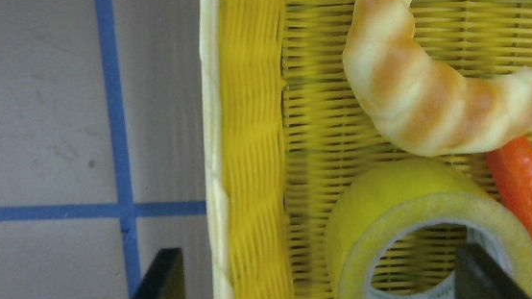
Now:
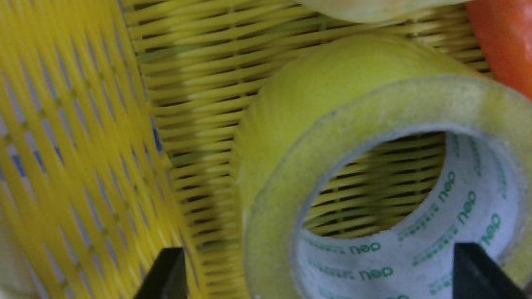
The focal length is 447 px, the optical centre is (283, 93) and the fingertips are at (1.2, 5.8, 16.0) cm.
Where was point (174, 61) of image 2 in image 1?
[304, 158]
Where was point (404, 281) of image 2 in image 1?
out of view
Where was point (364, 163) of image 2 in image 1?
[410, 242]
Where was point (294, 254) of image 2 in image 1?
[367, 285]
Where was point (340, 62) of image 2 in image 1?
[405, 175]
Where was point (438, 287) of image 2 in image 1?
out of view
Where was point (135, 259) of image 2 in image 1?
[266, 278]
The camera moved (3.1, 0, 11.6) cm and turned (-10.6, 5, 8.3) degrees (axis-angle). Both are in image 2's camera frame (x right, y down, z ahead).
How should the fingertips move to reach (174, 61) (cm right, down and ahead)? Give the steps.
In image 1: (304, 158)
Lens distortion: small
Corrected for the turn = (304, 158) rotated by (10.6, -5, -8.3) degrees = (268, 74)
Parallax in x = 268 - 174 = 94 px
Pixels from centre = 268 - 283 = -15 px
Depth = (focal length * move right - pixels from centre * move ahead) / parallax = (447 * 3.1 - (-15) * 11.6) / 94 = (1385.7 - (-174)) / 94 = 1559.7 / 94 = 16.6 cm
Right of the camera = (x - centre x) * depth / focal length = (174 - 283) * 16.6 / 447 = -4.0 cm
Down from the camera = (y - centre y) * depth / focal length = (61 - 93) * 16.6 / 447 = -1.2 cm
Offset = (right, down, depth) - fingertips = (-4.0, -1.2, 16.6) - (1.2, 5.8, 16.0) = (-5.2, -7.0, 0.6) cm
Is that point where the fingertips would close? no
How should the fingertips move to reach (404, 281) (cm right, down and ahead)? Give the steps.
In image 1: out of view, so can't triangulate
Estimated depth ≈ 17.9 cm
Right of the camera = (x - centre x) * depth / focal length = (404 - 283) * 17.9 / 447 = 4.8 cm
Down from the camera = (y - centre y) * depth / focal length = (281 - 93) * 17.9 / 447 = 7.5 cm
Offset = (right, down, depth) - fingertips = (4.8, 7.5, 17.9) - (1.2, 5.8, 16.0) = (3.6, 1.7, 1.9) cm
Is that point where the fingertips would close? no
